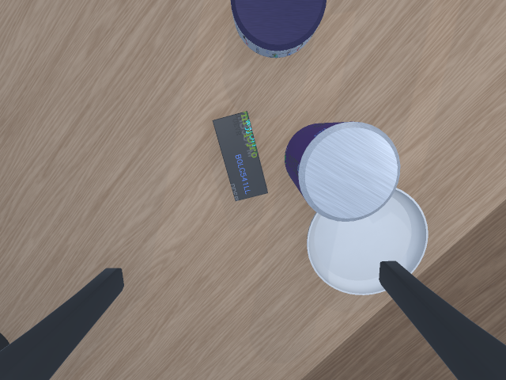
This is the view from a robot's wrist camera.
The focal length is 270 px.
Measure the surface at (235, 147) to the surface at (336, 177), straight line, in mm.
120
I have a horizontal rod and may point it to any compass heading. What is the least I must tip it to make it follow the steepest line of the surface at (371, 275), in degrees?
2
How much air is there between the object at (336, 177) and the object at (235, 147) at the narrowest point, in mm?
25
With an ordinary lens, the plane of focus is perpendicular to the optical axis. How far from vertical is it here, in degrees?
77
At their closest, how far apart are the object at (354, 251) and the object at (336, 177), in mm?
4
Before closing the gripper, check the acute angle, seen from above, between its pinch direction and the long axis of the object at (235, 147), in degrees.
77
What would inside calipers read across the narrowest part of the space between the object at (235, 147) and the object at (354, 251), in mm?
58
